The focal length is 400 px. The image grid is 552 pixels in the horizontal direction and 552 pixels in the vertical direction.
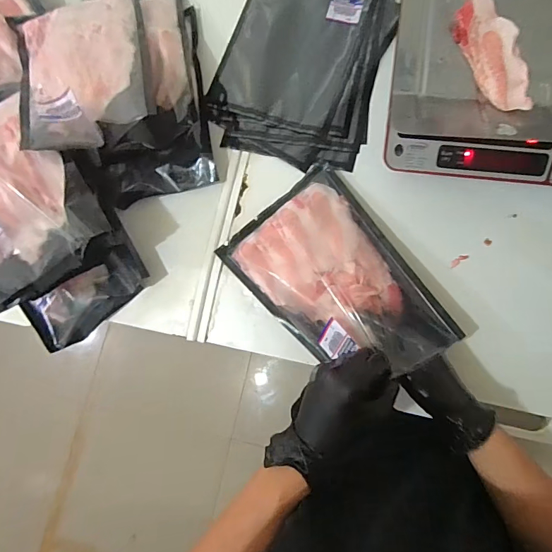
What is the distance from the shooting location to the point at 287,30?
60.1 cm

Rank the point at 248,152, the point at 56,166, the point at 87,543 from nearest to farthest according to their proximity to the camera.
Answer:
1. the point at 56,166
2. the point at 248,152
3. the point at 87,543

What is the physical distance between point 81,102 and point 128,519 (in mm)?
1792

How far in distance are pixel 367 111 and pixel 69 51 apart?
16.24 inches

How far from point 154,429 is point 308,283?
1641mm

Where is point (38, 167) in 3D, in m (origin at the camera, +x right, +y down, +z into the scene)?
(-0.289, -0.137, 0.537)

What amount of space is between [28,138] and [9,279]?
174 millimetres

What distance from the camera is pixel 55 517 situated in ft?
5.55

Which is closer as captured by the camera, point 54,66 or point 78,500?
point 54,66

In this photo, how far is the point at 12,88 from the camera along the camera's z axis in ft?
1.95

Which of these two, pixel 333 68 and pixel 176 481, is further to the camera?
pixel 176 481

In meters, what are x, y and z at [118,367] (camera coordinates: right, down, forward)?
(-0.654, 0.389, 1.846)

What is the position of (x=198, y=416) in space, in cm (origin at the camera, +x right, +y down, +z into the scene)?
(-34.1, 65.5, 196.8)

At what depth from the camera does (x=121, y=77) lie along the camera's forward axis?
540 mm

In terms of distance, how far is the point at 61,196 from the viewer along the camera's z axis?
53.6cm

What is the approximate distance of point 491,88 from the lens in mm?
408

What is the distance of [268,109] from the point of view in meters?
0.58

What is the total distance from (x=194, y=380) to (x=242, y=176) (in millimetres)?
1568

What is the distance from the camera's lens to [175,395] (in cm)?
194.7

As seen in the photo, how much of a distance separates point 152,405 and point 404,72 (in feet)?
5.95

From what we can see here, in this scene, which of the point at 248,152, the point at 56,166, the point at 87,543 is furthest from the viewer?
the point at 87,543

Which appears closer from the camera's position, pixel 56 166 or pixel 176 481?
pixel 56 166

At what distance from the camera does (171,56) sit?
576 millimetres
